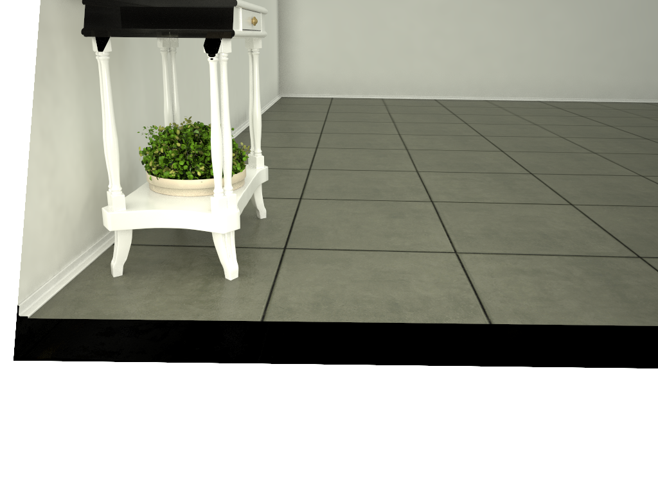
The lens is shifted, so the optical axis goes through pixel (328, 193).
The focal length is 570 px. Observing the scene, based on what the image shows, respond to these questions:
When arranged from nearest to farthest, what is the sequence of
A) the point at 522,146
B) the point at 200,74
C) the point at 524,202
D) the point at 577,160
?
1. the point at 524,202
2. the point at 200,74
3. the point at 577,160
4. the point at 522,146

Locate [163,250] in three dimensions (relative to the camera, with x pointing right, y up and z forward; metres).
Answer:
(-0.56, -0.20, 1.92)

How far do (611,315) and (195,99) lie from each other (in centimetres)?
233

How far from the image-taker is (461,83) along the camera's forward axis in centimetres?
663

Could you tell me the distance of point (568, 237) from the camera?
2089mm

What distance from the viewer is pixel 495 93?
665 cm

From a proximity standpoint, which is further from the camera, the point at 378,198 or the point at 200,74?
the point at 200,74

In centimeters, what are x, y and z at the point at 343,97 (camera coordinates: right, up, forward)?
(17, 112, 669)

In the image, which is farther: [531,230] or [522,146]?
[522,146]

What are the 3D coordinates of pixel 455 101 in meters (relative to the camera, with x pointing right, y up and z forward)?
(1.44, 1.03, 6.43)

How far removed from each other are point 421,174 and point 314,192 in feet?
2.20

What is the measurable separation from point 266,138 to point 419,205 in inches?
70.9

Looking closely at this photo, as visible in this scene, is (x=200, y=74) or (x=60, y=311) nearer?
(x=60, y=311)

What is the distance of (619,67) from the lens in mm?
6514

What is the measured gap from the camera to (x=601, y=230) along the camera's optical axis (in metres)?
2.18

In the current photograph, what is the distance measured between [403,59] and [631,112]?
2462 mm

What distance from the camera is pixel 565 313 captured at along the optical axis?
1.51 meters

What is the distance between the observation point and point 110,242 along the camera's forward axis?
1.98m

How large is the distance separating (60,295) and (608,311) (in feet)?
4.94

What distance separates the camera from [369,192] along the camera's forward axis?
2.67 meters

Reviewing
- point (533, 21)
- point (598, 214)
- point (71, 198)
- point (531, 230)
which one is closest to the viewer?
point (71, 198)

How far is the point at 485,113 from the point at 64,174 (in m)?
4.49

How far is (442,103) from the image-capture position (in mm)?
6290
